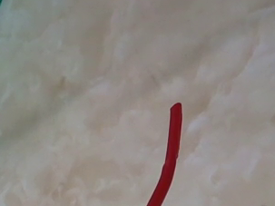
**Question:** I need to know if the spot at pixel (x=53, y=103) is closer than 70 cm to the camera.
**Answer:** Yes.

**Question:** Roughly how far is the spot at pixel (x=105, y=117) from the spot at pixel (x=118, y=62) in the actual scene?
**Answer:** 4.3 cm.

**Question:** Measured from the camera, is the spot at pixel (x=79, y=199) farther than the spot at pixel (x=230, y=41)?
**Answer:** Yes.

**Question:** distance from camera to the spot at pixel (x=118, y=62)?
**Answer:** 26.9 cm.

**Question:** Distance, the spot at pixel (x=53, y=103) to the spot at pixel (x=113, y=153)?
**Answer:** 6.8 cm.

**Question:** Estimate depth: the spot at pixel (x=136, y=177).
**Answer:** 26.1 cm.

**Question:** Find the depth of the spot at pixel (x=113, y=153).
**Answer:** 27.0 cm.

**Question:** The spot at pixel (x=105, y=117) is how far from the camera?
**Answer:** 27.3 cm.

